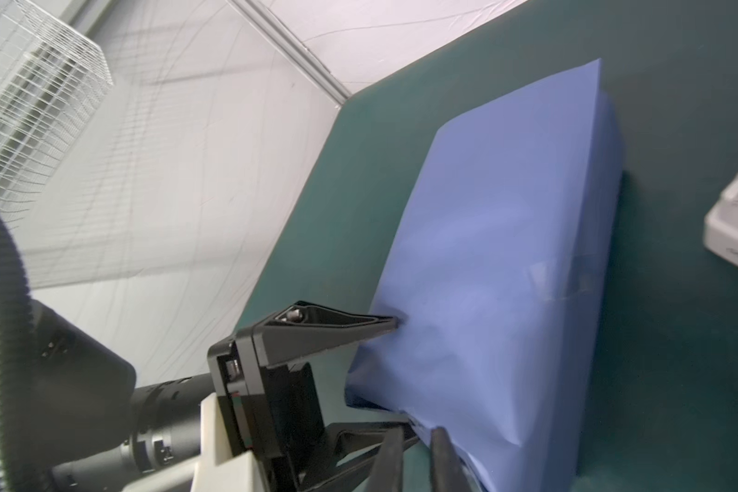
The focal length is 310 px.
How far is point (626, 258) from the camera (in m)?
0.199
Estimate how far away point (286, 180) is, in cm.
70.6
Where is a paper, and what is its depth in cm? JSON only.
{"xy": [499, 264], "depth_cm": 17.0}
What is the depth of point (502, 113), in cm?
22.0
